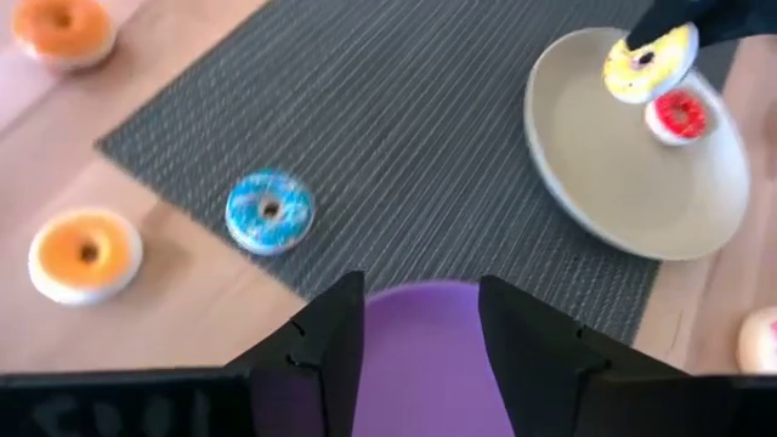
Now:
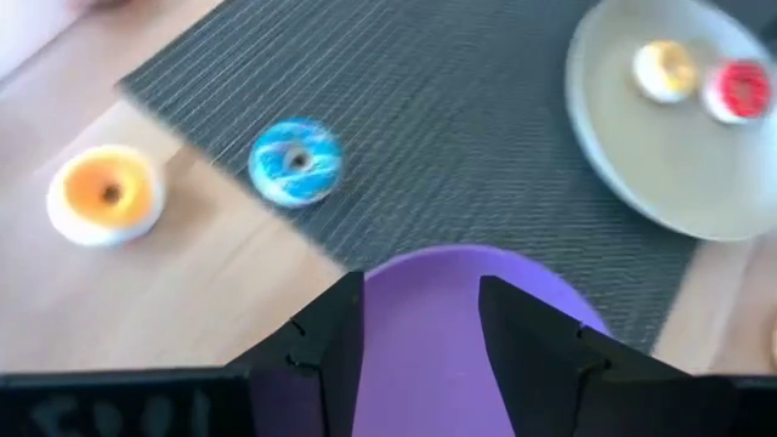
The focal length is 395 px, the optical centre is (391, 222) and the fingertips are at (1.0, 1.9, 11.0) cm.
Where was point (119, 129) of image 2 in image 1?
[97, 188]
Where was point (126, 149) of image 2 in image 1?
[102, 209]
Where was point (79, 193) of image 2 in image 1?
[57, 255]
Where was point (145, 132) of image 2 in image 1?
[122, 190]
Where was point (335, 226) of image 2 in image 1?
[309, 270]
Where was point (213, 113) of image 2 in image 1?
[189, 166]
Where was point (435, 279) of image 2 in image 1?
[414, 314]
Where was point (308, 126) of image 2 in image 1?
[280, 175]
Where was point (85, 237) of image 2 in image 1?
[67, 295]
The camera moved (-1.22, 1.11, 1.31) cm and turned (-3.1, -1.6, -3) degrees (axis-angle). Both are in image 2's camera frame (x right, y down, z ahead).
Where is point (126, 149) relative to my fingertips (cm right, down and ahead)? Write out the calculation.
Match in image 1: (102, 209)
Lens distortion: small
Without the rotation = (102, 209) rotated by (3.1, 1.6, 3) degrees = (119, 173)
Disparity in y = 173 − 149 = 24 px
Pixels from centre = 173 − 222 = -49 px
Depth = (focal length × move down − pixels from centre × move ahead) ÷ disparity = (395 × 1.11 − (-49) × 1.31) ÷ 24 = (438.45 − (-64.19)) ÷ 24 = 502.64 ÷ 24 = 20.9 cm
Right of the camera ≈ -14.2 cm
Down from the camera ≈ -3.9 cm
Offset = (right, down, depth) − fingertips = (-14.2, -3.9, 20.9) − (1.0, 1.9, 11.0) = (-15.2, -5.8, 9.9) cm
If I closed now, would that point be between the fingertips? no
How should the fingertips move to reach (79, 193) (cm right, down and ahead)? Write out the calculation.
Match in image 1: (57, 255)
Lens distortion: small
Without the rotation = (57, 255) rotated by (3.1, 1.6, 3) degrees = (75, 216)
Disparity in y = 216 − 193 = 23 px
Pixels from centre = 216 − 222 = -6 px
Depth = (focal length × move down − pixels from centre × move ahead) ÷ disparity = (395 × 1.11 − (-6) × 1.31) ÷ 23 = (438.45 − (-7.86)) ÷ 23 = 446.31 ÷ 23 = 19.4 cm
Right of the camera ≈ -15.6 cm
Down from the camera ≈ -1.4 cm
Offset = (right, down, depth) − fingertips = (-15.6, -1.4, 19.4) − (1.0, 1.9, 11.0) = (-16.6, -3.3, 8.4) cm
If I closed now, would that point be between the fingertips? no
